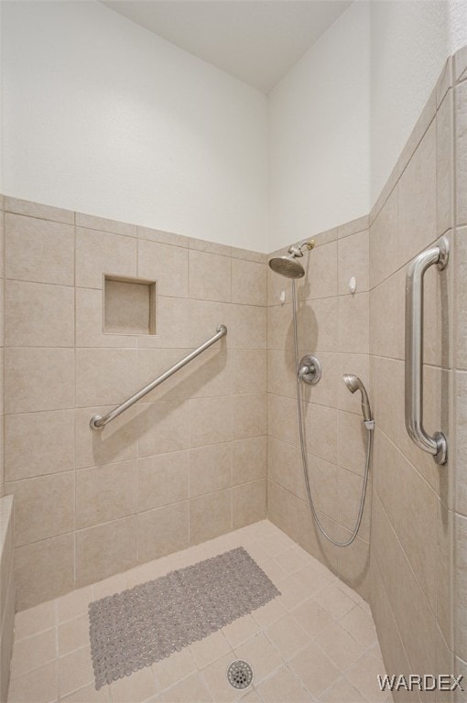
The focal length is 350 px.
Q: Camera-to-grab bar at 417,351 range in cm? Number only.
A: 69
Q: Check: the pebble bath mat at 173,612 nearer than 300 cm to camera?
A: Yep.
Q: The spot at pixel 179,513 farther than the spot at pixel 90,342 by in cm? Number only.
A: 22
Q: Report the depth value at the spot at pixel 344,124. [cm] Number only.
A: 141
